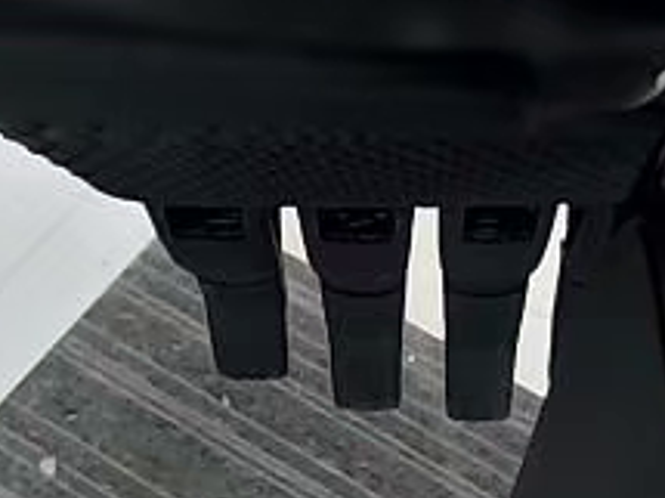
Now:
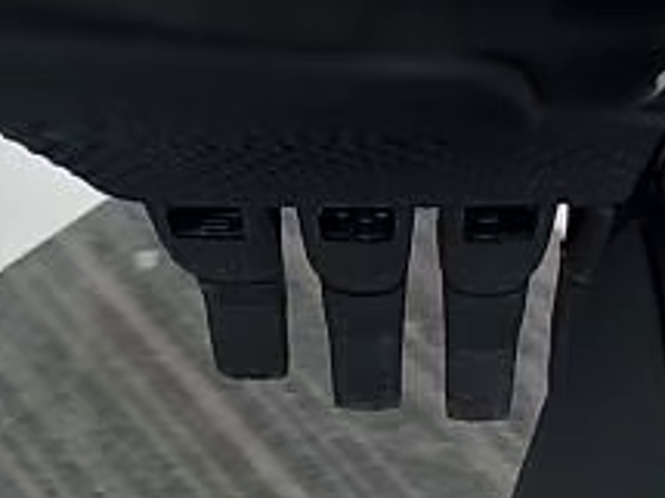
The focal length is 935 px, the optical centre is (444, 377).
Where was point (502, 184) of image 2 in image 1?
on the gripper
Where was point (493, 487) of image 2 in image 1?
out of view
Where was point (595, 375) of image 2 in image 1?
on the gripper
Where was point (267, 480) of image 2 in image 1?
out of view
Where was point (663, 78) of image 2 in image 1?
on the gripper
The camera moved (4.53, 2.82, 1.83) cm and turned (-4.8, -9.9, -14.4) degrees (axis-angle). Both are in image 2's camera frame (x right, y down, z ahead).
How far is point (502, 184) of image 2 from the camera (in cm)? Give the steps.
In image 1: it moves with the camera, so can't triangulate
Estimated depth ≈ 8.1 cm
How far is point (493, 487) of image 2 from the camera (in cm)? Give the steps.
In image 1: out of view, so can't triangulate
Estimated depth ≈ 59.0 cm
